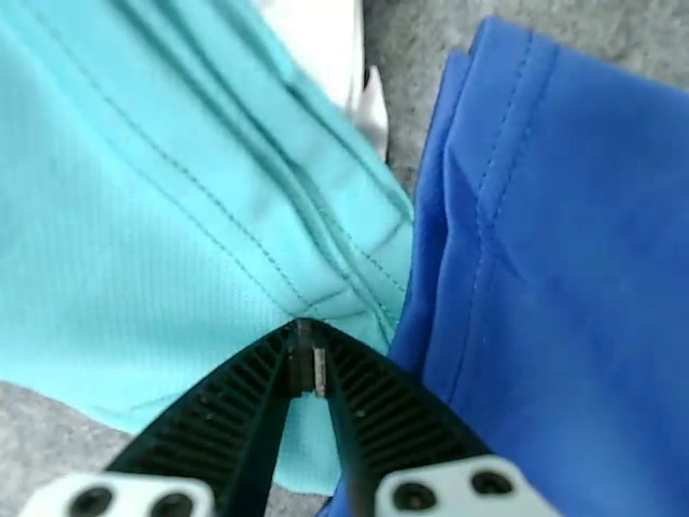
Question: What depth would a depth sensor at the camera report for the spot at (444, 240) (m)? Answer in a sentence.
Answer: The estimated depth of the spot at (444, 240) from the camera is 0.114 meters.

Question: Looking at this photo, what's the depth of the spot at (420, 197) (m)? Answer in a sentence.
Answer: From the viewpoint of this photo, the spot at (420, 197) is 0.111 meters away.

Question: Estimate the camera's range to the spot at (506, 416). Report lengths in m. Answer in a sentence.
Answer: Relative to the camera, the spot at (506, 416) sits at a depth of 0.126 meters.

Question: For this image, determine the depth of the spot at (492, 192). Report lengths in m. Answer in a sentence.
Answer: The depth of the spot at (492, 192) is 0.111 meters.

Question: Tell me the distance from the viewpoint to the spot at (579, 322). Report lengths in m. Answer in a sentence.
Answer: Looking through the camera, the spot at (579, 322) is about 0.119 meters away.

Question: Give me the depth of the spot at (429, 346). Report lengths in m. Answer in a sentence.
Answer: The estimated depth of the spot at (429, 346) from the camera is 0.122 meters.

